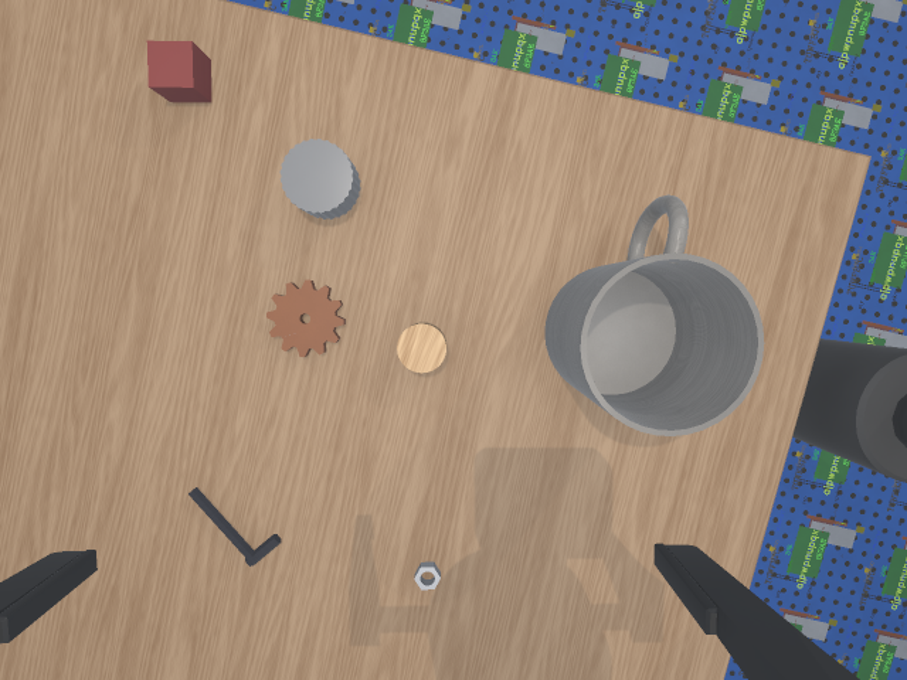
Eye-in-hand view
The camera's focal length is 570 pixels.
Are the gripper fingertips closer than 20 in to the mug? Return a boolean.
True
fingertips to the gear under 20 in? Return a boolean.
True
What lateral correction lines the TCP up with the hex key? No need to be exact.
The left/right displacement of the hex key relative to the tool tip is 5 in left.
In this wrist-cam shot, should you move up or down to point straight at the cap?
In image space, the end effector points at the cap after moving up.
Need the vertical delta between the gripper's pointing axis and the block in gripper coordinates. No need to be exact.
The up/down move of the end effector in its own frame that lines it up with the block is 7 in up.
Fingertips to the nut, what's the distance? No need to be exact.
Distance from the claw tips to the nut is estimated at 13 in.
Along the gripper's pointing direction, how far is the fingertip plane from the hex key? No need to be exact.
The gripper's remaining advance to be level with the hex key is 11 in.
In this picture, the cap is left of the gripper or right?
For alignment with the cap, the direction of travel is left.
